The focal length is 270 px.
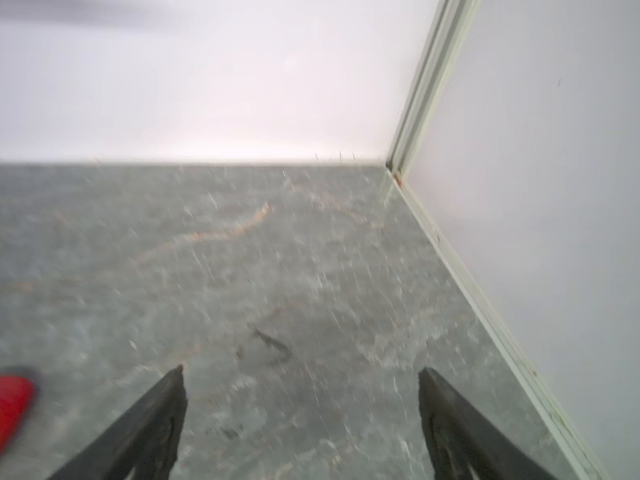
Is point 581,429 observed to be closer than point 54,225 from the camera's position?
Yes

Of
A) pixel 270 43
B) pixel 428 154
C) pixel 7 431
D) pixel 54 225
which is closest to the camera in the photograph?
pixel 7 431

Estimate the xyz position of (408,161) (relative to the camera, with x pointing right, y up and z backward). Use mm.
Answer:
(161, 137, -506)

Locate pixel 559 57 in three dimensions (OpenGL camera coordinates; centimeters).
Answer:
(23.3, 16.8, -27.6)

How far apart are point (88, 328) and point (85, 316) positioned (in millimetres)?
14

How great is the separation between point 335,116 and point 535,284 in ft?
1.158

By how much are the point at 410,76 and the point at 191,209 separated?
40.2cm

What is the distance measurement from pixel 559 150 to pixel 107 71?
0.542 m

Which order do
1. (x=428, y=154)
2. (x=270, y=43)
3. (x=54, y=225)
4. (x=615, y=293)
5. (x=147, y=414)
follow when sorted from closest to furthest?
(x=147, y=414) → (x=615, y=293) → (x=54, y=225) → (x=270, y=43) → (x=428, y=154)

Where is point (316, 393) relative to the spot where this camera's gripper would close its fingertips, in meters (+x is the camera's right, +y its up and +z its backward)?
(0.004, -0.073, -0.135)

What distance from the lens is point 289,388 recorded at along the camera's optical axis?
229 millimetres

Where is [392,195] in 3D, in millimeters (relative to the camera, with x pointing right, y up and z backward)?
(112, 66, -435)

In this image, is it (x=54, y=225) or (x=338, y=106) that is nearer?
(x=54, y=225)

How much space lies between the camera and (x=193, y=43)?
35.1cm

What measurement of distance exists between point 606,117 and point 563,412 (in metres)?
0.242

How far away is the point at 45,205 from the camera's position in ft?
1.036

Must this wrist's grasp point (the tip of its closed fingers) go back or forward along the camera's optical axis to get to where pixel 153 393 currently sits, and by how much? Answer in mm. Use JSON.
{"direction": "back", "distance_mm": 19}

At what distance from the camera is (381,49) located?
0.418 metres

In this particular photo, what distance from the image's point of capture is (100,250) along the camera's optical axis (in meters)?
0.286

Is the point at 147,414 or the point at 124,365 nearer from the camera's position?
the point at 147,414

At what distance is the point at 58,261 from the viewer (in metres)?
0.269

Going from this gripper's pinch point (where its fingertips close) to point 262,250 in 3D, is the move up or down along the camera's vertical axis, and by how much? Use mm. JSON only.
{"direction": "up", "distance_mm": 37}

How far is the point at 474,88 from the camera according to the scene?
37.1 cm

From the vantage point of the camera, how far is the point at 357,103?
0.458m

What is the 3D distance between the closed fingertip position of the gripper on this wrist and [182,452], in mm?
162

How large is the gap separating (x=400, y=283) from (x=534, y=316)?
12.6 centimetres

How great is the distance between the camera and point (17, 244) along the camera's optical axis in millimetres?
274
